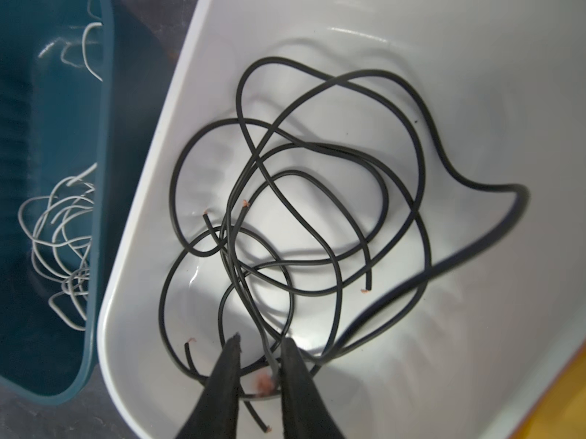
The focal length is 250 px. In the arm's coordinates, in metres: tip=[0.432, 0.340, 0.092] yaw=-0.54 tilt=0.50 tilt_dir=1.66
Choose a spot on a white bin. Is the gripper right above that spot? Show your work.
White bin: at (505, 63)
Where the gripper would land: (287, 289)
Offset right in the picture ~ 0.097 m
Offset up in the picture ~ 0.110 m
Picture right, in the arm's axes = (cos(yaw), sin(yaw)) = (cos(-0.54), sin(-0.54)) = (0.858, -0.514)
Picture up, in the arm's axes = (-sin(yaw), cos(yaw)) = (0.514, 0.858)
Move = offset right * picture right + offset up * picture up = 0.097 * (0.858, -0.514) + 0.110 * (0.514, 0.858) = (0.140, 0.045) m
Goal = tip + move = (0.432, 0.340) + (0.140, 0.045) = (0.572, 0.385) m
Distance to move = sqrt(0.140**2 + 0.045**2) = 0.147 m
Lined up (within 0.02 m)? 0.147 >= 0.02, so no
